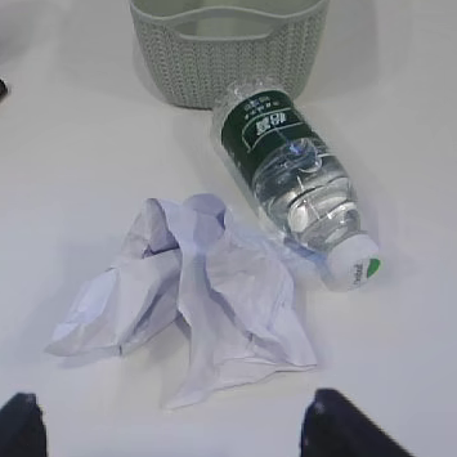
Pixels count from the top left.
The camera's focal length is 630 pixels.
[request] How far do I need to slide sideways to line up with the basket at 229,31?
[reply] 5.1cm to the right
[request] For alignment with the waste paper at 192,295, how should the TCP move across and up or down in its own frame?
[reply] 1.8cm to the right; 8.8cm down
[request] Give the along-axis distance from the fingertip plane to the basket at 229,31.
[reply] 38.5cm
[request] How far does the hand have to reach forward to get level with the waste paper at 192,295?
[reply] 22.9cm
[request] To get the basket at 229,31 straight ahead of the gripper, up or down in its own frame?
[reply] up
